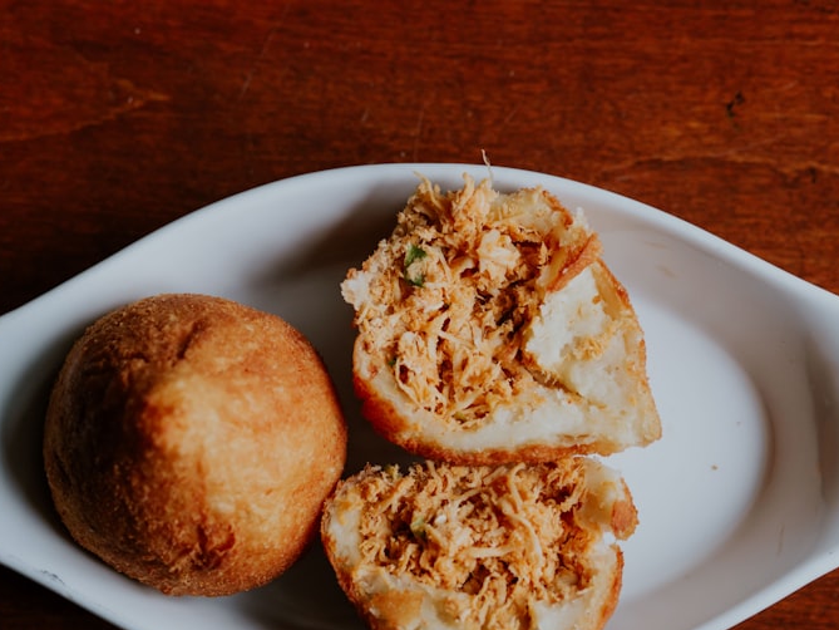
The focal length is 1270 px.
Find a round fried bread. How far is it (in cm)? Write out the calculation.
Position in the image: (192, 444)
Edges: (112, 314), (277, 575)
Span in the image = sqrt((277 - 112)**2 + (575 - 314)**2) = 309 px
Actual span ~ 6.1 cm
Distance from the camera = focal length * actual span / span in the image = 1270 * 6.1 / 309 = 25.1 cm
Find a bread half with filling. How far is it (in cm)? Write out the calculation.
Position in the image: (498, 331)
Edges: (373, 254), (659, 434)
Span in the image = sqrt((659 - 373)**2 + (434 - 254)**2) = 338 px
Actual span ~ 7.0 cm
Distance from the camera = focal length * actual span / span in the image = 1270 * 7.0 / 338 = 26.3 cm
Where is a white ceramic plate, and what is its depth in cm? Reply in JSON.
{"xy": [710, 496], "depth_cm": 29.7}
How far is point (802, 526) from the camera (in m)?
0.289
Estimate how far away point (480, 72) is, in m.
0.300
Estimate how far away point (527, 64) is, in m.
0.301
